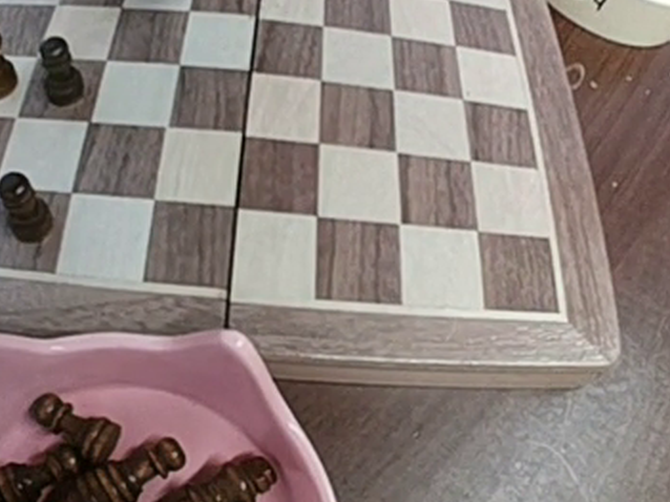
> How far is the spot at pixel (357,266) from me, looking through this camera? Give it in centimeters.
21.7 centimeters
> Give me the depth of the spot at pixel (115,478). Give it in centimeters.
17.5 centimeters
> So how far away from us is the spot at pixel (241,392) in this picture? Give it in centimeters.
17.8 centimeters
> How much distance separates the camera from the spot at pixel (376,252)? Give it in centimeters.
22.0 centimeters
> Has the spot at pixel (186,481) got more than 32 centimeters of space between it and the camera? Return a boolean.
false
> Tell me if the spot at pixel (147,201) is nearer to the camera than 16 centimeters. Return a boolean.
false
